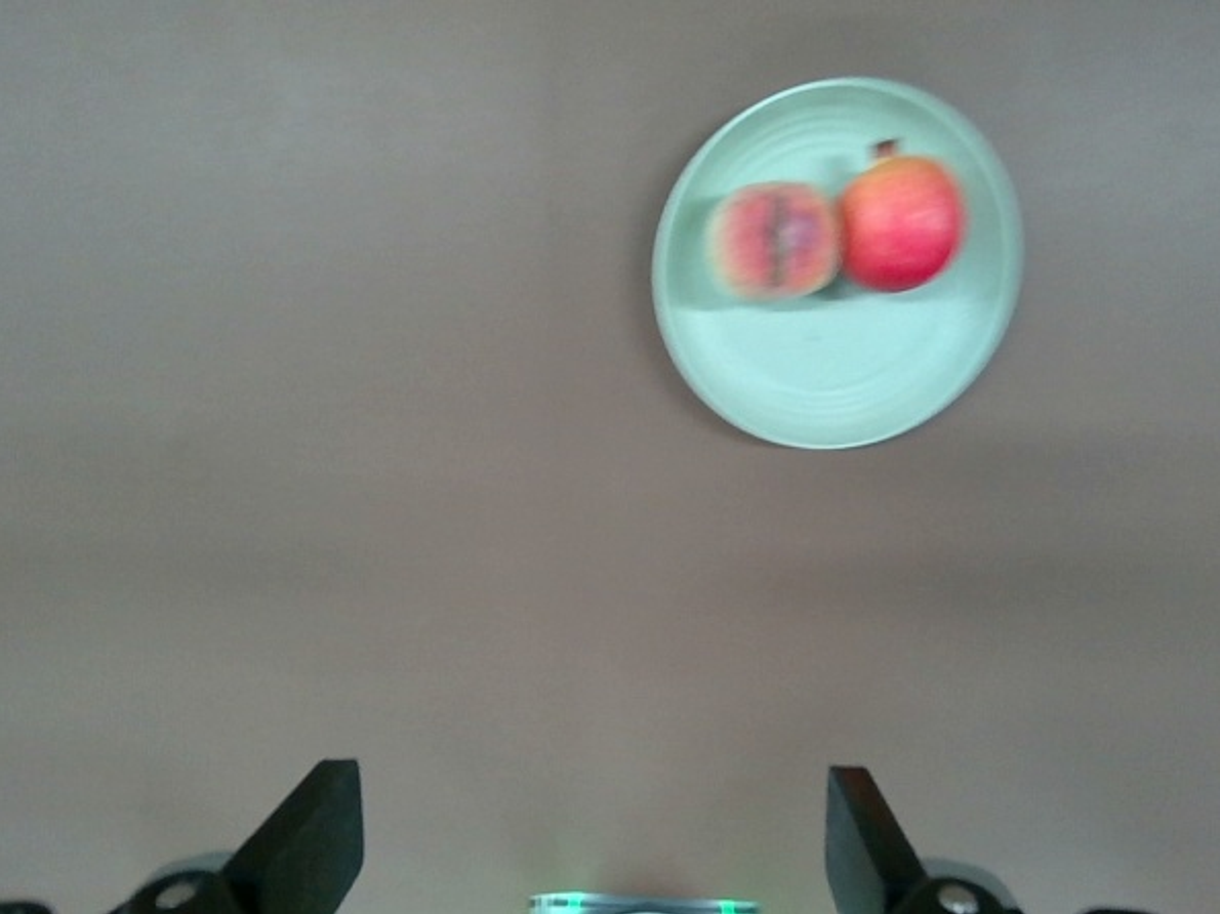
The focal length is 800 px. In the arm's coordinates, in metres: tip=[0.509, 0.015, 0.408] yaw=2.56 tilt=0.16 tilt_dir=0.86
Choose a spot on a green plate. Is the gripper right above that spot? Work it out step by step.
Green plate: pixel (841, 367)
Going straight down, the gripper lands at: (643, 423)
Offset right in the picture ≈ 0.134 m
Offset up in the picture ≈ 0.039 m
Picture right, in the arm's axes = (cos(yaw), sin(yaw)) = (cos(2.56), sin(2.56)) = (-0.836, 0.549)
Picture up, in the arm's axes = (-sin(yaw), cos(yaw)) = (-0.549, -0.836)
Move = offset right × picture right + offset up × picture up = 0.134 × (-0.836, 0.549) + 0.039 × (-0.549, -0.836) = (-0.133, 0.041) m
Target = tip + move = (0.509, 0.015) + (-0.133, 0.041) = (0.376, 0.056) m
Distance to move = √((-0.133)² + 0.041²) = 0.139 m
Lined up (within 0.02 m)? 0.139 ≥ 0.02, so no
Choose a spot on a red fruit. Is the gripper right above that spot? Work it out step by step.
Red fruit: pixel (901, 210)
Going straight down, the gripper lands at: (643, 423)
Offset right in the picture ≈ 0.151 m
Offset up in the picture ≈ 0.135 m
Picture right, in the arm's axes = (cos(yaw), sin(yaw)) = (cos(2.56), sin(2.56)) = (-0.836, 0.549)
Picture up, in the arm's axes = (-sin(yaw), cos(yaw)) = (-0.549, -0.836)
Move = offset right × picture right + offset up × picture up = 0.151 × (-0.836, 0.549) + 0.135 × (-0.549, -0.836) = (-0.200, -0.030) m
Target = tip + move = (0.509, 0.015) + (-0.200, -0.030) = (0.309, -0.015) m
Distance to move = √((-0.200)² + (-0.030)²) = 0.202 m
Lined up (within 0.02 m)? 0.202 ≥ 0.02, so no
